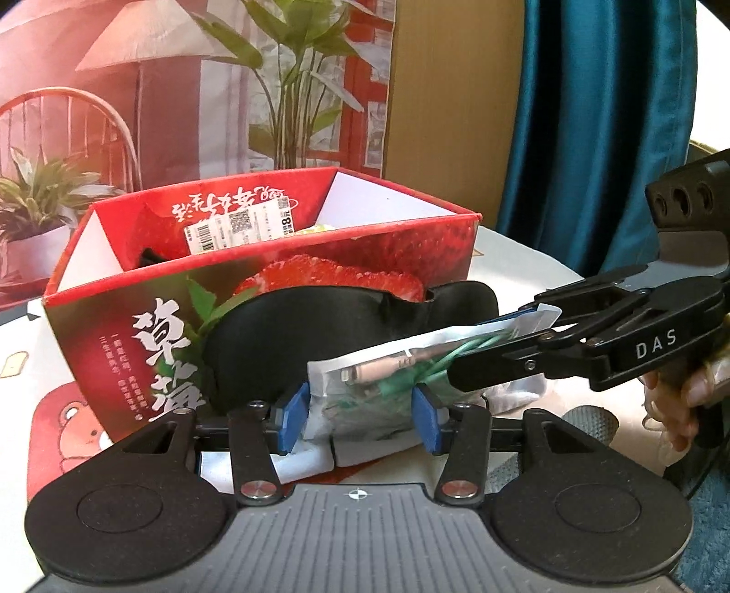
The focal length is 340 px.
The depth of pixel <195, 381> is 0.183 meters.
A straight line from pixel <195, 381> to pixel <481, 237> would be 0.564 meters long.
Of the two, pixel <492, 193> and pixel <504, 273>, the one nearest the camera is pixel <504, 273>.
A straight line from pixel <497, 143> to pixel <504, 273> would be 0.392 meters long.
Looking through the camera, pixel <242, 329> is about 0.165 meters away.
